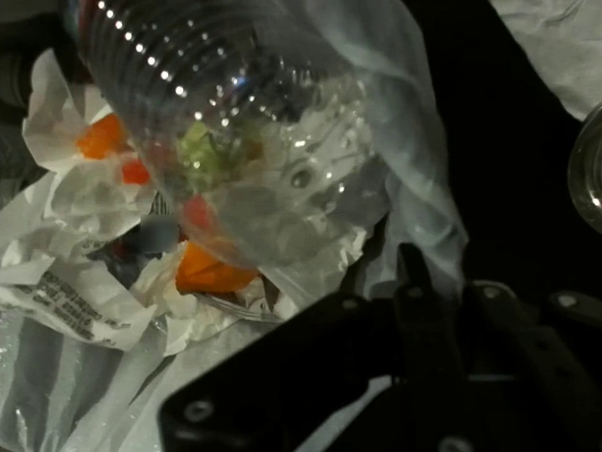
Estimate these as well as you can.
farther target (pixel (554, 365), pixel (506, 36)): pixel (506, 36)
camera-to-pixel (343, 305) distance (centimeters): 11.8
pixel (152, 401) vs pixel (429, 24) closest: pixel (152, 401)
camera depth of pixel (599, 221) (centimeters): 32.1
